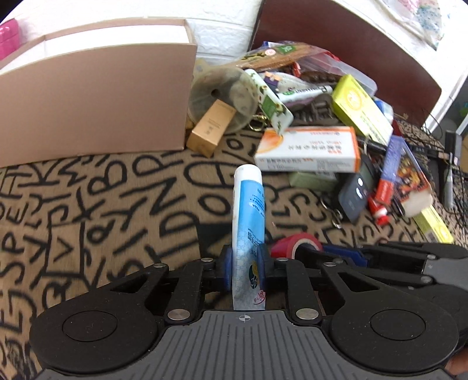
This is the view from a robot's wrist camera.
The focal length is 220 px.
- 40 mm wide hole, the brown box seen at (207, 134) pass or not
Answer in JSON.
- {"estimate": true}
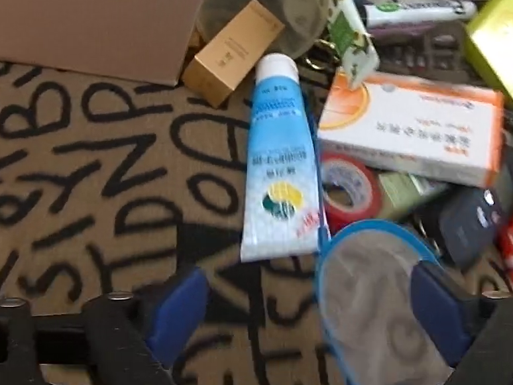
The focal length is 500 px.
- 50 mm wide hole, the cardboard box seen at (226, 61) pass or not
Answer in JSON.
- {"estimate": true}
